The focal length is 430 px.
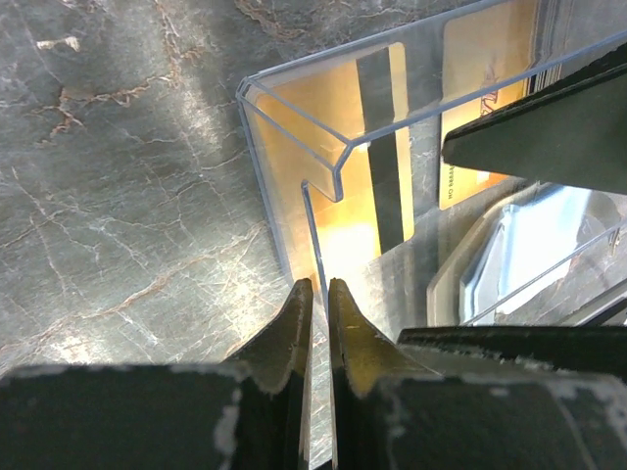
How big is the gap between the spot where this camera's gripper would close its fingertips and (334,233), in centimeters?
4.3

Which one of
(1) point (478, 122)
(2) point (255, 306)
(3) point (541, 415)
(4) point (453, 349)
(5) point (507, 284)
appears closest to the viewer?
(3) point (541, 415)

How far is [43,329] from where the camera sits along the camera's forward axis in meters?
0.143

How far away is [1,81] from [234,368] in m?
0.110

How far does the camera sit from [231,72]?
5.15 inches

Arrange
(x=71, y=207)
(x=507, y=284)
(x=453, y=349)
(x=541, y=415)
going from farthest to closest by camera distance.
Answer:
(x=507, y=284) → (x=71, y=207) → (x=453, y=349) → (x=541, y=415)

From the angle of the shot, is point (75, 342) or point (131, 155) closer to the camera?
point (131, 155)

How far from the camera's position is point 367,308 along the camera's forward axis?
9.08 inches

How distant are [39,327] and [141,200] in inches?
2.17

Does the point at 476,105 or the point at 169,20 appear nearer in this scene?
the point at 169,20

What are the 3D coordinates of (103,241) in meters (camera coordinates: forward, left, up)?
(0.138, 0.067, -0.002)

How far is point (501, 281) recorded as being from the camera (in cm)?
24.2

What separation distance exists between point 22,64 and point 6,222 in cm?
4.4

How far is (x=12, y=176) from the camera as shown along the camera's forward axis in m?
0.116

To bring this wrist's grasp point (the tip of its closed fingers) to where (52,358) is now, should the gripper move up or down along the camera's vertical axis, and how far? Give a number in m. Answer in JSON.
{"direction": "down", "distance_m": 0.024}

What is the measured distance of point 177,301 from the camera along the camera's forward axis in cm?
16.5

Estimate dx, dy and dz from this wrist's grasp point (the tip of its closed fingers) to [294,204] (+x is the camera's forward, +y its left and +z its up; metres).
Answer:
(0.020, 0.010, 0.031)

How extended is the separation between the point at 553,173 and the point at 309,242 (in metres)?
0.099

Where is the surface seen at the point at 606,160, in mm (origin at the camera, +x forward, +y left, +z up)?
(143, -102, 26)

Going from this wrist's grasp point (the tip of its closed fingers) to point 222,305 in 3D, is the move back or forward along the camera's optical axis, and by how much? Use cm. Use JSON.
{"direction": "forward", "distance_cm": 2.9}

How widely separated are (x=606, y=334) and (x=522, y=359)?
0.018 metres

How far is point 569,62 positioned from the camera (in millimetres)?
208

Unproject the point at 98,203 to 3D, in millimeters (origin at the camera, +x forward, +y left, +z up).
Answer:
(131, 66, 10)

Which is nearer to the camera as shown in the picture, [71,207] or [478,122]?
[71,207]

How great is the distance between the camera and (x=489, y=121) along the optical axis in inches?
5.80

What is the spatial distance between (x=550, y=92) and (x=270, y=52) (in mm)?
91

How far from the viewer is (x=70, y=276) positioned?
139 mm
